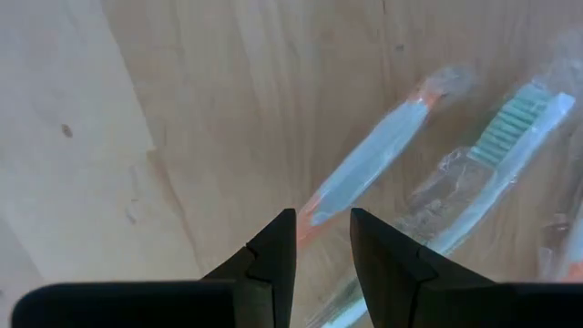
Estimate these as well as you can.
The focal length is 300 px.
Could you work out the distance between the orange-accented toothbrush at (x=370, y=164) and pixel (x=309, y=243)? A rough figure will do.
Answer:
Best guess: 5 cm.
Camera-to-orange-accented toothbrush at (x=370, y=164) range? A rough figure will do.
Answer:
The orange-accented toothbrush at (x=370, y=164) sits about 12 cm away.
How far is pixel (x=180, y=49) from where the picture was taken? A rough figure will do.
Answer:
11 cm, roughly.
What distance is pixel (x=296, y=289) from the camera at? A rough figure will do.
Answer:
The camera is 15 cm from pixel (x=296, y=289).
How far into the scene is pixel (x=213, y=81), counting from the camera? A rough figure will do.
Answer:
Looks like 11 cm.
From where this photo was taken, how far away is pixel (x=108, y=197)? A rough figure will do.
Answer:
13 cm from the camera.
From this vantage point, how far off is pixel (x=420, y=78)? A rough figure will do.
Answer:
10 cm, roughly.
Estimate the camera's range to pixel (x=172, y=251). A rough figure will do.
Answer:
Estimated at 14 cm.
